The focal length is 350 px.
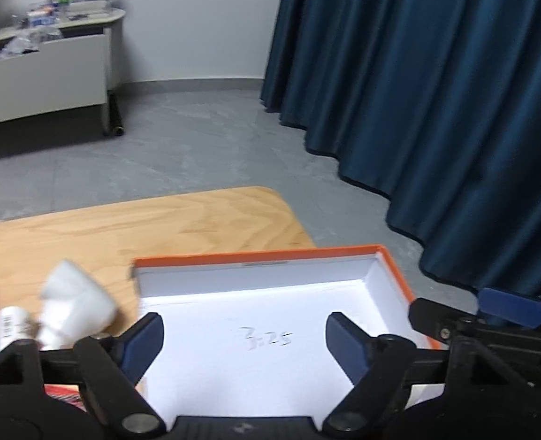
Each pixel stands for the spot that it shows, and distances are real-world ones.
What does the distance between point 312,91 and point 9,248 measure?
1211 millimetres

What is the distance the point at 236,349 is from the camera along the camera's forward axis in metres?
0.253

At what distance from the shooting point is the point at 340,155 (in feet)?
4.039

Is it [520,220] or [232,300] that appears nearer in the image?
[232,300]

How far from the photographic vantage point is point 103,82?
90.0cm

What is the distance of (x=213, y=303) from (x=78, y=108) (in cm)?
132.9

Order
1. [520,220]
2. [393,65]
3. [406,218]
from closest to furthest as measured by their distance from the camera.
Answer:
[520,220]
[393,65]
[406,218]

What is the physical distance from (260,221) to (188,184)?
0.686 meters

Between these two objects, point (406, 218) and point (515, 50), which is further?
point (406, 218)

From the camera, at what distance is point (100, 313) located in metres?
0.220

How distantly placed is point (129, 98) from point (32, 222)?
1253 mm

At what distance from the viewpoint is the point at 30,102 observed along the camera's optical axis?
2.668ft

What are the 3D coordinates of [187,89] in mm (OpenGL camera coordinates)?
(-374, 604, -1504)

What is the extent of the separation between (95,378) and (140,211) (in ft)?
0.990

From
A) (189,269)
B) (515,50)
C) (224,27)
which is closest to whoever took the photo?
(189,269)

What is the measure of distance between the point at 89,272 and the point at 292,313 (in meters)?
0.183

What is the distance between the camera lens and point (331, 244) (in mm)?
941

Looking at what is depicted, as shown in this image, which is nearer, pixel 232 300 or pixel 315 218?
pixel 232 300

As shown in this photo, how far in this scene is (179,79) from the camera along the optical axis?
146.0 centimetres

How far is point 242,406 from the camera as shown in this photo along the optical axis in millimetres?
219

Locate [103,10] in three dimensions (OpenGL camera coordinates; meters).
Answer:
(-0.555, 0.734, -0.946)

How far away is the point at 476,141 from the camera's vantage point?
29.32 inches

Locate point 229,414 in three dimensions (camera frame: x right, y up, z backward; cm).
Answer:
(-2.7, -13.4, -21.3)
